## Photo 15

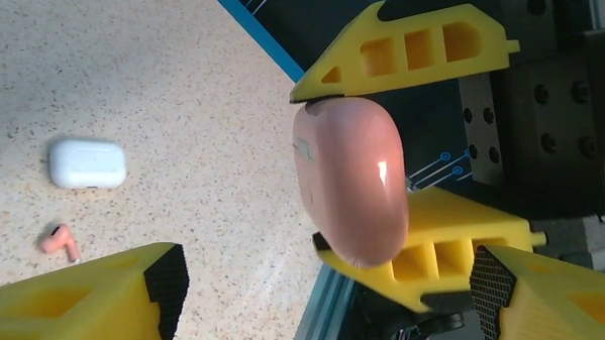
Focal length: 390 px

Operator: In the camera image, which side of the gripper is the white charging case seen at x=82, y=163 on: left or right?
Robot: left
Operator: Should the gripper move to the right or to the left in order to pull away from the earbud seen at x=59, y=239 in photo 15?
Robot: right
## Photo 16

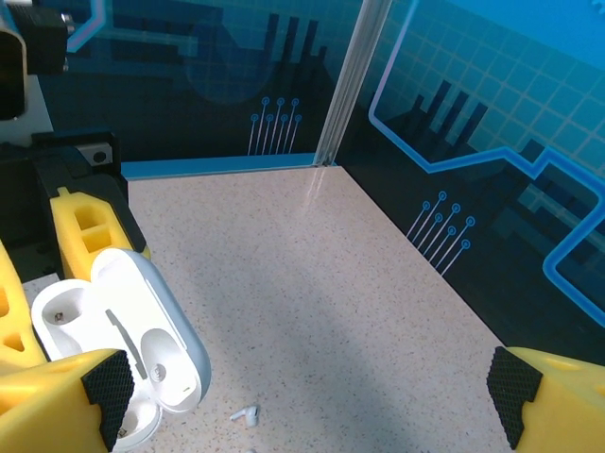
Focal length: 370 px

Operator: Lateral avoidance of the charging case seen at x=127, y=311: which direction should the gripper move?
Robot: right
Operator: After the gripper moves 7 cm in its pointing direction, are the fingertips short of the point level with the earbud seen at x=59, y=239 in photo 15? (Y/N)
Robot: Y
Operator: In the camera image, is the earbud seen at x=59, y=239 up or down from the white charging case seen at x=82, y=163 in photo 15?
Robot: down
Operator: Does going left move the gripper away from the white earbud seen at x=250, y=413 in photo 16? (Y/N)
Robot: N
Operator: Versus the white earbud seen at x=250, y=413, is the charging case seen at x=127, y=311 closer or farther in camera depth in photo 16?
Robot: closer
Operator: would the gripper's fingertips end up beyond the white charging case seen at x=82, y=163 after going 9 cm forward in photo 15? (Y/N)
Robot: N
